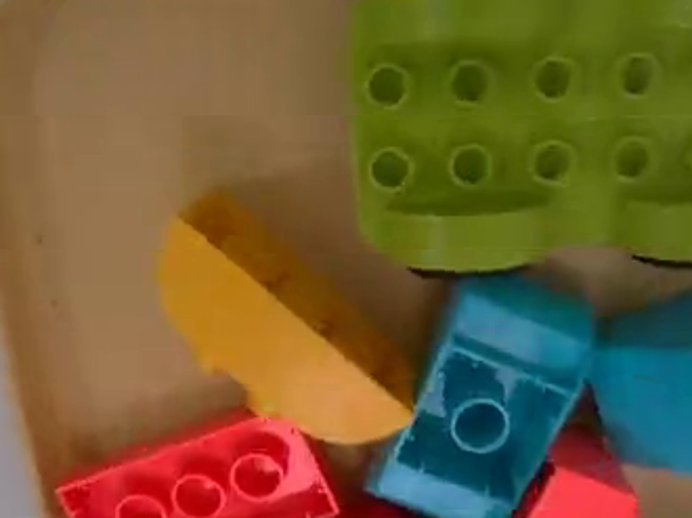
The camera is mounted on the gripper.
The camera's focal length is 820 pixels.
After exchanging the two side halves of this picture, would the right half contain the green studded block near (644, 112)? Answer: no
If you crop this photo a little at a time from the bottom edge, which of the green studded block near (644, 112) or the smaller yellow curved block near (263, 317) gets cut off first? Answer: the smaller yellow curved block
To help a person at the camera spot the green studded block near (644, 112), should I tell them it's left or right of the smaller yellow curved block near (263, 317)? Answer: right
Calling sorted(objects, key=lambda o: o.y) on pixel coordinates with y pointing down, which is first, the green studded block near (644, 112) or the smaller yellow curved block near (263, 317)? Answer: the green studded block
